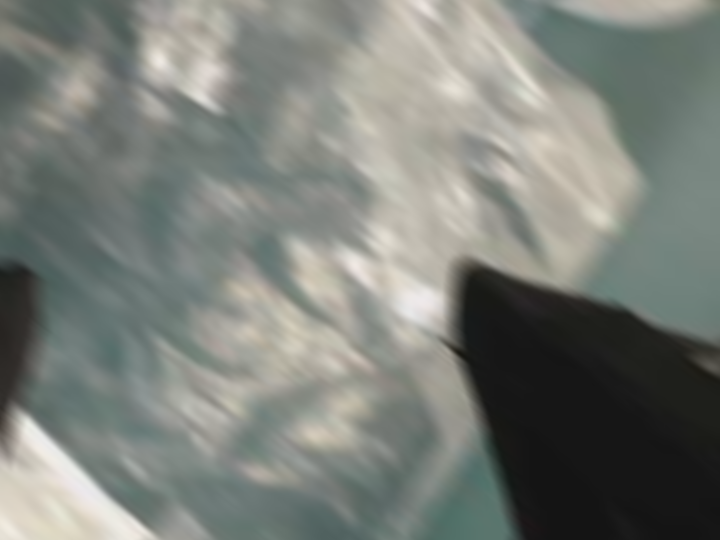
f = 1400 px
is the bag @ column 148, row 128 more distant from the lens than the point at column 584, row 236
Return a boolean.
False
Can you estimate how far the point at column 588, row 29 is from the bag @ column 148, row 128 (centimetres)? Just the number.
15.2
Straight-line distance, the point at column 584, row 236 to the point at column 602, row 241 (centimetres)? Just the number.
0.7
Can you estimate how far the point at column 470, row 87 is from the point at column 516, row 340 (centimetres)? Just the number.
23.2
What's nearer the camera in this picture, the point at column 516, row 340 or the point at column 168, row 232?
point at column 516, row 340
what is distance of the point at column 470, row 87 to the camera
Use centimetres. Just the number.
36.2
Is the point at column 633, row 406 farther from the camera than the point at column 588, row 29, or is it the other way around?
point at column 588, row 29
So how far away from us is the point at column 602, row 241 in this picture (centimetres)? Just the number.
37.9
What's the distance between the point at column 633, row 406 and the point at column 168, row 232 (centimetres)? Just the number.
20.6
